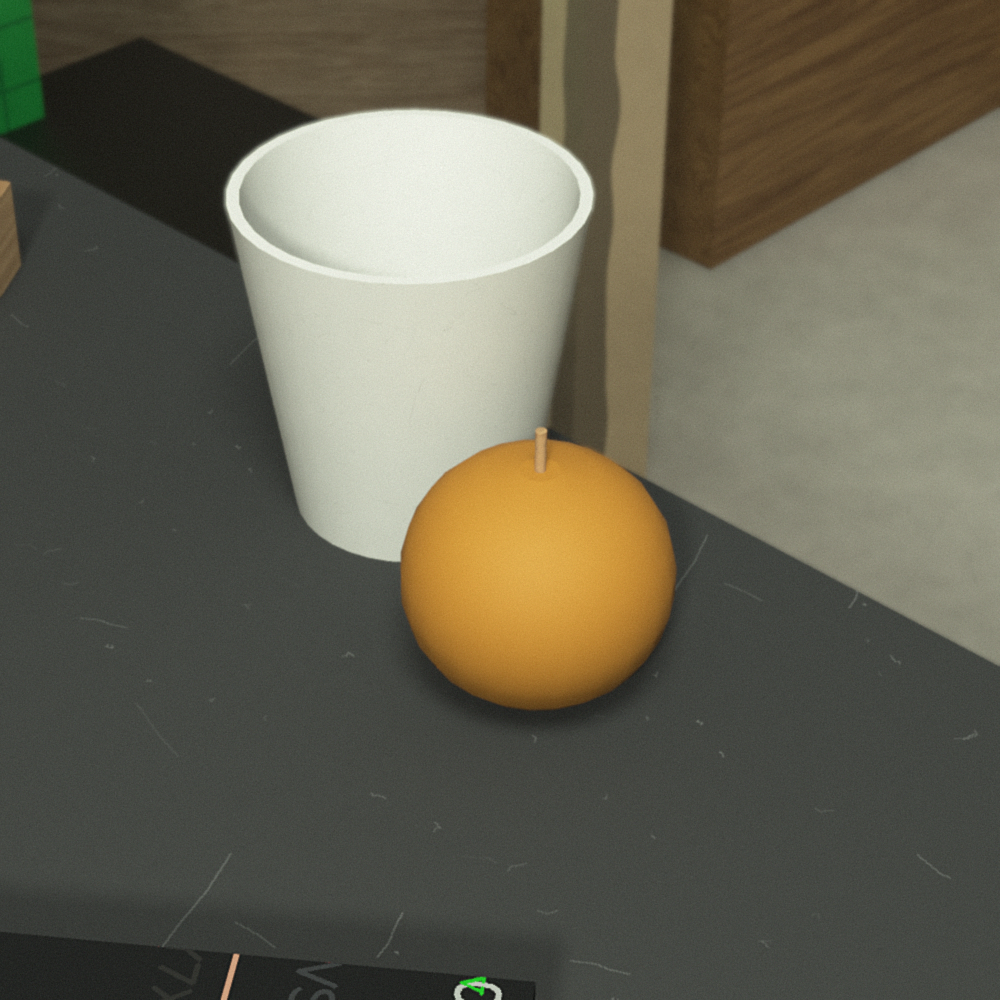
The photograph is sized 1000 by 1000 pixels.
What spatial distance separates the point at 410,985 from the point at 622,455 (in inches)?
63.91

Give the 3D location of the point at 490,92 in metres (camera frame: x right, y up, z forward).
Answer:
(-0.011, 0.454, 2.577)

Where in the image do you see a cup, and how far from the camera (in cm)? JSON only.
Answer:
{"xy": [405, 344], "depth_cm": 51.4}

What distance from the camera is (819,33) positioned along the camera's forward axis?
2.42 meters

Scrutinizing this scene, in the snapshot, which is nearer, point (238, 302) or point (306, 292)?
point (306, 292)

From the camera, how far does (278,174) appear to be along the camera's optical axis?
55.7 cm

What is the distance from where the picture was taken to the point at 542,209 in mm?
562

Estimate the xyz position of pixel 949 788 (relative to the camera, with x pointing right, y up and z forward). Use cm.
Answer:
(9.7, -6.2, 49.9)

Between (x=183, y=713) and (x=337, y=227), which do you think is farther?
(x=337, y=227)

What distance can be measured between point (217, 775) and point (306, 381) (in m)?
0.09

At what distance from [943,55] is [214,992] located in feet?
7.74

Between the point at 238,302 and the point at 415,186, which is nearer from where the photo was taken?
the point at 415,186

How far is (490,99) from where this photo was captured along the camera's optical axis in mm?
2581

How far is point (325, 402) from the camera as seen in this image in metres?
0.53

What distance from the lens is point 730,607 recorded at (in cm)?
54.9

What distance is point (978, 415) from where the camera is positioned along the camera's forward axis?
223.5 cm

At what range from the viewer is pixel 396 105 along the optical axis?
8.982 feet

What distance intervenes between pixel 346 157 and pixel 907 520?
158.0 centimetres
